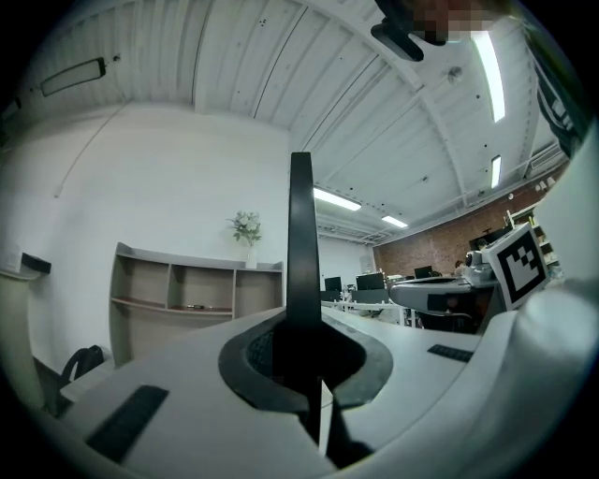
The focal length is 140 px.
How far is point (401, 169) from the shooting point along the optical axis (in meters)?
2.42

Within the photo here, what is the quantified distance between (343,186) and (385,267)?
5058mm

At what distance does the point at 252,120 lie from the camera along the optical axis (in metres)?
1.28

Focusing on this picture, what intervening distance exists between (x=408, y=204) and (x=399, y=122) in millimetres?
3000

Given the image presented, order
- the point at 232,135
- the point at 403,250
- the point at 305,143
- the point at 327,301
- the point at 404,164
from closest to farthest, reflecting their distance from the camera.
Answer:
the point at 232,135
the point at 305,143
the point at 404,164
the point at 327,301
the point at 403,250

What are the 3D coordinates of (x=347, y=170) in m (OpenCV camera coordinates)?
(0.871, -1.314, 2.487)

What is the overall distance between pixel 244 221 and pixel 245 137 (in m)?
0.98

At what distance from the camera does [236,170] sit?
3.300ft

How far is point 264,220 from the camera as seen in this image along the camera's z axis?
1.02 m

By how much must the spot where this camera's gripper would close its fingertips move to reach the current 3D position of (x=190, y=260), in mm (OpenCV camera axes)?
(-638, 66, 573)

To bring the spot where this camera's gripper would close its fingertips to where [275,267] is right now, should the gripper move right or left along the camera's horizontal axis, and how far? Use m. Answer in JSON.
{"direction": "left", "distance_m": 0.182}

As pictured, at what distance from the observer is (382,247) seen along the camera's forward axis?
6377mm

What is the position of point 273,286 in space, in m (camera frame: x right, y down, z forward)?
(-0.185, 0.312, 0.902)

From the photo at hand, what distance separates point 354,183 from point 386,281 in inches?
88.71

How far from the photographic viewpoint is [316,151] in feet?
6.67

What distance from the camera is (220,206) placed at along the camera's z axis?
869 millimetres

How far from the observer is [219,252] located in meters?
0.79

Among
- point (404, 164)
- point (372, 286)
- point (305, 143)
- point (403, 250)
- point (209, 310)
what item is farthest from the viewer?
point (403, 250)

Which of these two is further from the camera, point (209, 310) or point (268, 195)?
point (268, 195)

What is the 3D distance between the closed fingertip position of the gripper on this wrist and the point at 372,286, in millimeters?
3390

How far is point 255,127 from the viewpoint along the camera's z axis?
1270 mm

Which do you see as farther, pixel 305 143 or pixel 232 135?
pixel 305 143

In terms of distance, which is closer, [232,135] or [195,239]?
[195,239]

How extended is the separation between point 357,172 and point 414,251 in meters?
5.01

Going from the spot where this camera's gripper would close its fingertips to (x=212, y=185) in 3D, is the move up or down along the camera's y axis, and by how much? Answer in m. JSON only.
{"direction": "up", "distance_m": 0.435}

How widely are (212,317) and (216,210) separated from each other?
661mm

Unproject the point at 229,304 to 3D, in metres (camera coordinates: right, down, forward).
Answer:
(-0.419, 0.379, 0.736)
